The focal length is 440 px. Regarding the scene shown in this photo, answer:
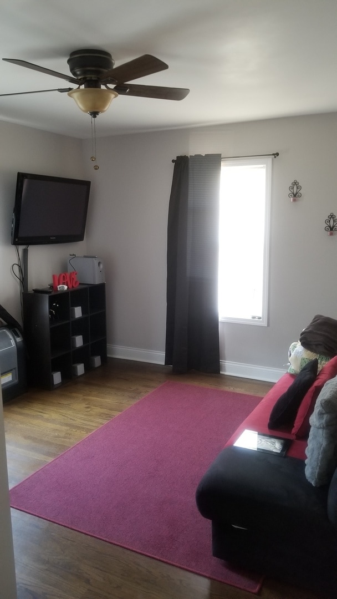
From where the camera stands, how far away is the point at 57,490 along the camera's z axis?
8.64 ft

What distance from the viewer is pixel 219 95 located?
3289 millimetres

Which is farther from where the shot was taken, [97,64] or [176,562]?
[97,64]

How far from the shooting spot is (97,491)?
2.63m

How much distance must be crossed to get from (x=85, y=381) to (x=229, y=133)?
9.41 ft

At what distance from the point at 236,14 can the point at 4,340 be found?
10.0 feet

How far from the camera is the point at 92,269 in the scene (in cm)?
480

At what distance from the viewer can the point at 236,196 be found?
14.4ft

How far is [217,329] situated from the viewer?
454 cm

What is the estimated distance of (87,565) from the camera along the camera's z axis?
6.77ft

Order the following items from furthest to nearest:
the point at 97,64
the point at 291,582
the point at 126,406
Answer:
1. the point at 126,406
2. the point at 97,64
3. the point at 291,582

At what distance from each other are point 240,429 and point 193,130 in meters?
3.16

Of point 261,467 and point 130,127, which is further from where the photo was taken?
point 130,127

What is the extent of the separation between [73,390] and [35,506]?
1.80m

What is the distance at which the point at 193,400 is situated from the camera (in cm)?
397

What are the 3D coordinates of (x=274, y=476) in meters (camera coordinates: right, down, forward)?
(0.47, 0.79, 1.96)

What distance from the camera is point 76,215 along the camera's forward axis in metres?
4.74

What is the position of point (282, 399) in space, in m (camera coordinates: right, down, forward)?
(0.63, 0.56, 2.44)

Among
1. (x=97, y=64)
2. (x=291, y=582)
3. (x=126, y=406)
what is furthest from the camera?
(x=126, y=406)

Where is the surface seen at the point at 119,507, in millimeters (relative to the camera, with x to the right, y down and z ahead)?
(-278, 1178, 2484)

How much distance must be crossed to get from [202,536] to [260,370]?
2390 mm

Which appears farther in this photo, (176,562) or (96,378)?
(96,378)

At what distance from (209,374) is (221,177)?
2050 mm
